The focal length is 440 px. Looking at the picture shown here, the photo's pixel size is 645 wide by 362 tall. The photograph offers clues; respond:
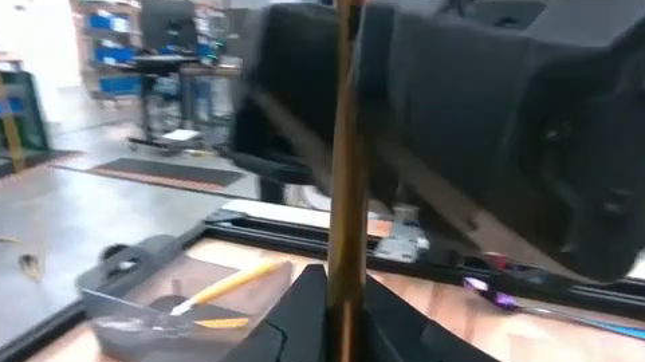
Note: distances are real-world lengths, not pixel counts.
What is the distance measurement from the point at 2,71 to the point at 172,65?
1.533 meters

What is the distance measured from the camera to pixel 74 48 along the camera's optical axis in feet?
17.475

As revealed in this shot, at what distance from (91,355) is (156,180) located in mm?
3444

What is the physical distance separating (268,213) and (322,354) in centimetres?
71.0

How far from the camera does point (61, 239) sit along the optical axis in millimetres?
2545

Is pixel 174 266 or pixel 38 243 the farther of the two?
pixel 38 243

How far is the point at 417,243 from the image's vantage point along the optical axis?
0.650 meters

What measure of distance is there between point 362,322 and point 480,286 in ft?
1.700

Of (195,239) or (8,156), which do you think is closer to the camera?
(195,239)

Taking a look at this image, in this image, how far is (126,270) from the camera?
18.65 inches

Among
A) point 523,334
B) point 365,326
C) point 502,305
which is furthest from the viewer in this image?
point 502,305

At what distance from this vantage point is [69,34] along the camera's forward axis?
5.179m

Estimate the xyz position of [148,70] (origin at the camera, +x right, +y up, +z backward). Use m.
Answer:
(-1.666, 1.052, -4.102)

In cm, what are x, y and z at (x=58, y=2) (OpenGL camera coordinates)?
(-306.7, 207.7, -494.2)

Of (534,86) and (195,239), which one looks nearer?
(534,86)

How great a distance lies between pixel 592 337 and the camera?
19.10 inches

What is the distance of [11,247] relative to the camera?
2422mm

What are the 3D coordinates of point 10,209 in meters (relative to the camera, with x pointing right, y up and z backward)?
(-2.231, -0.203, -2.935)

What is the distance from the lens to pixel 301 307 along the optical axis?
7.8cm

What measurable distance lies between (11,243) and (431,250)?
2.745 meters

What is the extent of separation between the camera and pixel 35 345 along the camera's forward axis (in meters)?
0.415

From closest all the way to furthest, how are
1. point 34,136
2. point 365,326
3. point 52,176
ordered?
point 365,326
point 52,176
point 34,136

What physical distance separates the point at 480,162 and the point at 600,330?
0.533 m
